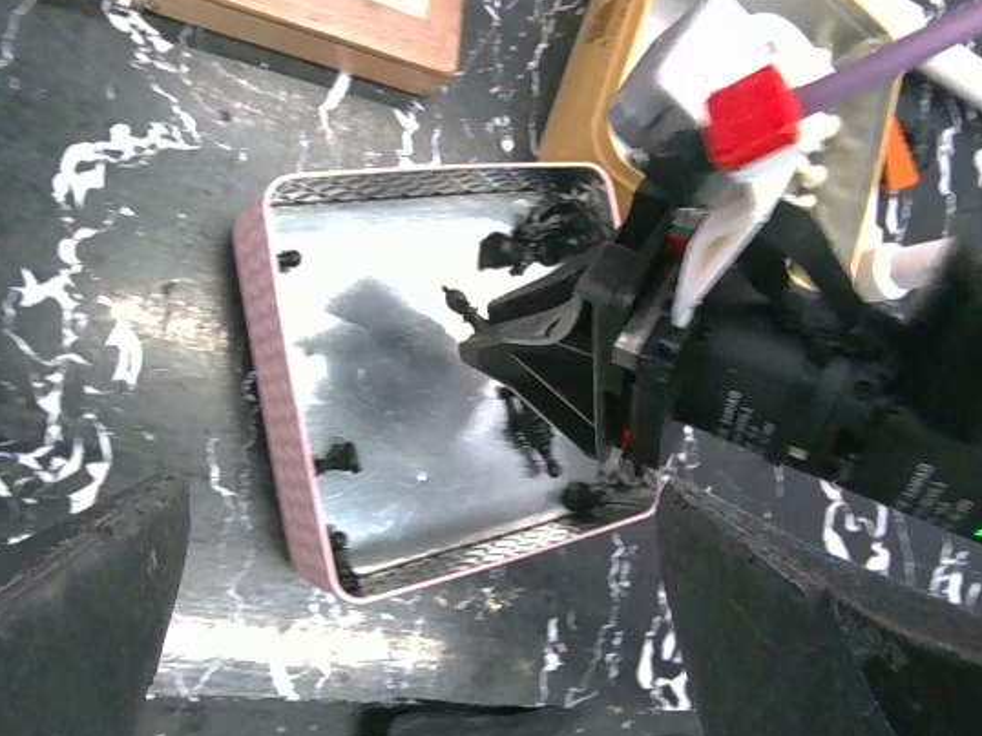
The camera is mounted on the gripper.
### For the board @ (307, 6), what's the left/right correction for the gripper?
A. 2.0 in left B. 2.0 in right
A.

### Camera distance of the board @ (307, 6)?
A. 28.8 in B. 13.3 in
B.

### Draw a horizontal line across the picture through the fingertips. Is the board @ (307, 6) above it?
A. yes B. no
A.

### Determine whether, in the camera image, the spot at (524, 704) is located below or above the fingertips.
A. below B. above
A.

